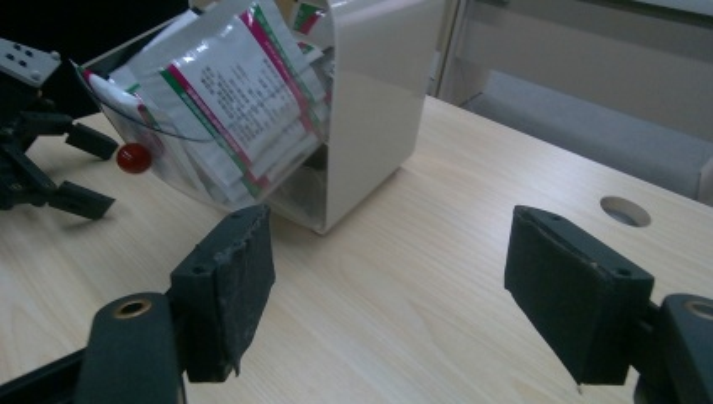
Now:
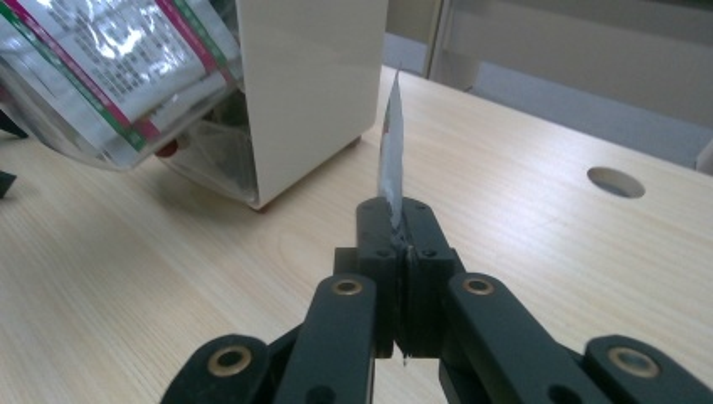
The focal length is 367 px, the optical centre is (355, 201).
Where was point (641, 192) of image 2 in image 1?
[648, 221]
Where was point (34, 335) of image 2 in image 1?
hidden
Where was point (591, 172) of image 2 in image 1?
[603, 201]
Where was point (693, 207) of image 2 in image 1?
[693, 236]
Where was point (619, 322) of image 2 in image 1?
hidden
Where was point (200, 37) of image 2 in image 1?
[305, 109]
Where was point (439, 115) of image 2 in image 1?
[466, 142]
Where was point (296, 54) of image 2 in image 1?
[365, 110]
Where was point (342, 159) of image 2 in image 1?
[384, 184]
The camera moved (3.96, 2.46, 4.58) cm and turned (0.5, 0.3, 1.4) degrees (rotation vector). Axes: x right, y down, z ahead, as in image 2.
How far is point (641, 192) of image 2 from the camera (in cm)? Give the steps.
In image 1: (648, 221)
Lens distortion: small
Corrected for the turn = (648, 221) rotated by (-0.5, -0.3, -1.4) degrees = (645, 217)
Parallax in y = 217 - 192 = 25 px
Pixels from centre = 217 - 201 = 16 px
Depth = (focal length * move down - pixels from centre * move ahead) / parallax = (367 * 2.46 - 16 * 4.58) / 25 = (902.82 - 73.28) / 25 = 829.54 / 25 = 33.2 cm
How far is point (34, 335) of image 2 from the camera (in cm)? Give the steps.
In image 1: hidden, so can't triangulate
Estimated depth ≈ 19.3 cm
